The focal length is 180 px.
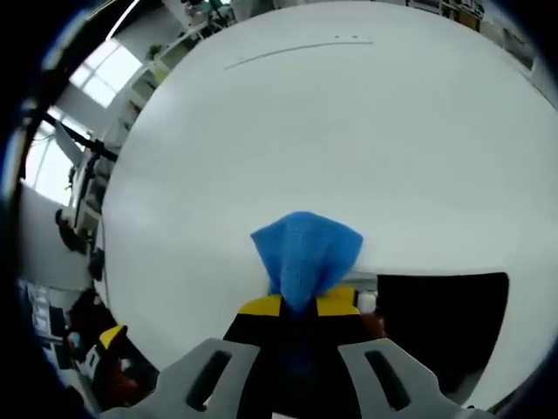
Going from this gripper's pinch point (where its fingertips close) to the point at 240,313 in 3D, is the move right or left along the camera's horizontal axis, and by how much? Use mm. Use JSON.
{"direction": "left", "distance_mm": 36}

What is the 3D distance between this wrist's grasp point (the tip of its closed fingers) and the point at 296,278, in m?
0.04

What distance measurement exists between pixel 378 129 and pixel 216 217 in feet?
0.61

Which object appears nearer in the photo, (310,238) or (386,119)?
(310,238)

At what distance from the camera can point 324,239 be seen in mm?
106

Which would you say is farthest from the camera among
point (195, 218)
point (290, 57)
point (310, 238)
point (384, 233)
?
point (290, 57)

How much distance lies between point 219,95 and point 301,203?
0.25 metres

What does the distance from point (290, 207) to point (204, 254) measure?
10.2cm

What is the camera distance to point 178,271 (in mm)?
179

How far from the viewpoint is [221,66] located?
0.989 feet

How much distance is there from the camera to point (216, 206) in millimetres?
182

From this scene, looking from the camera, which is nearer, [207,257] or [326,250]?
[326,250]

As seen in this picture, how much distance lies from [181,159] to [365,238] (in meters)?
0.26

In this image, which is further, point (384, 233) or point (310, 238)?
point (384, 233)

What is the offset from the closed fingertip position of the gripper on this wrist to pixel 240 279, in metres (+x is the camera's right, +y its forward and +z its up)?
(-0.055, 0.025, -0.004)

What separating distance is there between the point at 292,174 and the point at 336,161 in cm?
4.2

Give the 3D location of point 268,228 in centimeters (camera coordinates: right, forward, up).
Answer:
(-1.4, 11.8, -0.9)

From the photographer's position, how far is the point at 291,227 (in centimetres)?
10.6

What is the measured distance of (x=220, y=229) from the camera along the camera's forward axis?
17.3cm

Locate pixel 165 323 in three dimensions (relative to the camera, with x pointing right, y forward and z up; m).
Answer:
(-0.163, 0.168, -0.144)

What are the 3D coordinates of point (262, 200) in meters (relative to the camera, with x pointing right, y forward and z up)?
(-0.024, 0.166, 0.012)

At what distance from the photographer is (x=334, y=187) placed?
5.87 inches

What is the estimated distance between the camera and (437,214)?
115mm

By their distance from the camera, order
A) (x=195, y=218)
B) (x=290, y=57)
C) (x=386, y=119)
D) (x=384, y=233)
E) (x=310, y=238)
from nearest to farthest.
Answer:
(x=310, y=238) < (x=384, y=233) < (x=386, y=119) < (x=195, y=218) < (x=290, y=57)

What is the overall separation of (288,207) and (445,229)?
0.455 feet

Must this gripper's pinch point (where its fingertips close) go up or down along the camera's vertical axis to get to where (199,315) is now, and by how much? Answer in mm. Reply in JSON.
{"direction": "down", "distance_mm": 52}

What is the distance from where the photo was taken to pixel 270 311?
0.271ft
